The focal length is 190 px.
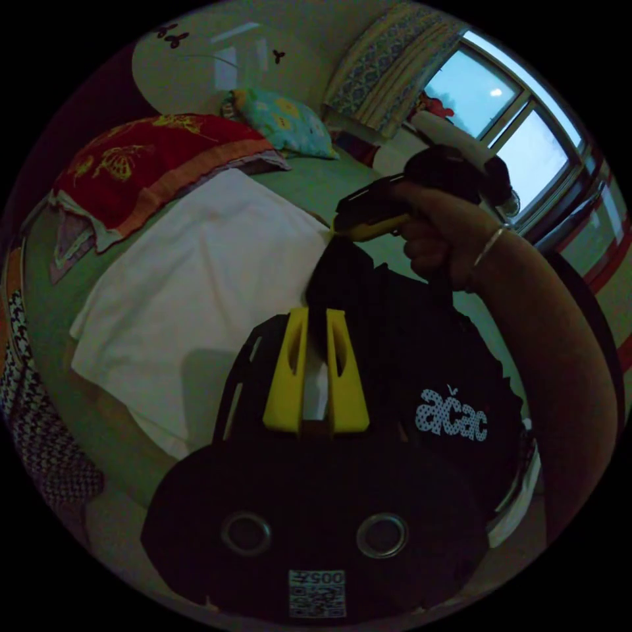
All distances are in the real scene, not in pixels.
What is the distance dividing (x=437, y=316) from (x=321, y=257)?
54.7 centimetres

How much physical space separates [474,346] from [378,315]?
65.6 centimetres

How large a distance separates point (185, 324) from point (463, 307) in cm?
130.1

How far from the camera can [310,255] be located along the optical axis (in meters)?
0.380

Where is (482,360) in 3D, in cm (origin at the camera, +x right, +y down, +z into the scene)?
(84.3, 19.7, 71.5)

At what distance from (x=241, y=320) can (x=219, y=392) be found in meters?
0.109

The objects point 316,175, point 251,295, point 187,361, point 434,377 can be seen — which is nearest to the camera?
point 187,361

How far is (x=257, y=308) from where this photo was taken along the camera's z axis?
0.936 feet

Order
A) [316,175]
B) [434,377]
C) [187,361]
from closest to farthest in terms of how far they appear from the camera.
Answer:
1. [187,361]
2. [434,377]
3. [316,175]

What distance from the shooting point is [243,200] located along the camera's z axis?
0.325m

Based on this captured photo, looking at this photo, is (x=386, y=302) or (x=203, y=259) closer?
(x=203, y=259)

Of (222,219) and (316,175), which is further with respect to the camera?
(316,175)

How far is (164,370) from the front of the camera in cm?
20.3

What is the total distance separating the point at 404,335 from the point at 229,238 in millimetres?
516

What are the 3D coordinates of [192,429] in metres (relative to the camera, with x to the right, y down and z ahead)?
(-0.178, 0.151, 0.197)

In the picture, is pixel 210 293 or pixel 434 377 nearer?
pixel 210 293

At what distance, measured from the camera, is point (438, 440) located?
422mm

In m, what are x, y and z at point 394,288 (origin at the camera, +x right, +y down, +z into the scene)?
(0.250, -0.114, 0.583)

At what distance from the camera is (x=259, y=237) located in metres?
0.327

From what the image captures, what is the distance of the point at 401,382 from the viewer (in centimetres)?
45.5

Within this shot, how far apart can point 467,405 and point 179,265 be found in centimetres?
93.7

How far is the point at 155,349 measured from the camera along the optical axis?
203mm

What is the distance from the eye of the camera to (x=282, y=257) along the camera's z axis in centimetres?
34.0
